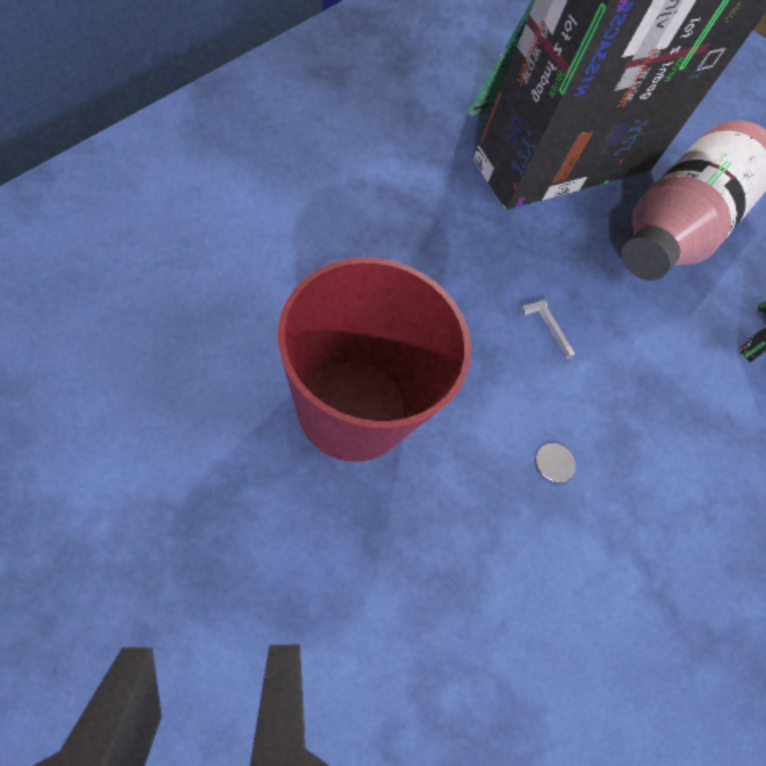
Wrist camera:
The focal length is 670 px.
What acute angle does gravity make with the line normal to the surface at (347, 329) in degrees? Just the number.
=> 80
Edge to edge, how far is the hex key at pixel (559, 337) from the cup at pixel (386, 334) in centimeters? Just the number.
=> 9.2
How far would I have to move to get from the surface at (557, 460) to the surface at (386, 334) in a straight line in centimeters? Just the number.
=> 11.6
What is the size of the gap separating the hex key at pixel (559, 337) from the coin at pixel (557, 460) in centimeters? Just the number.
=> 5.6
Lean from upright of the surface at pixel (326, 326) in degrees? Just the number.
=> 10
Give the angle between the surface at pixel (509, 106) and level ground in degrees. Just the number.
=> 90
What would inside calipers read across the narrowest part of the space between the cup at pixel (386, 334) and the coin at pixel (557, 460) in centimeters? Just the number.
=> 7.1
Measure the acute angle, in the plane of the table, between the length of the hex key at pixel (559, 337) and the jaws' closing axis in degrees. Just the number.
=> 69
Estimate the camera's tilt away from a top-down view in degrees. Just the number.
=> 28
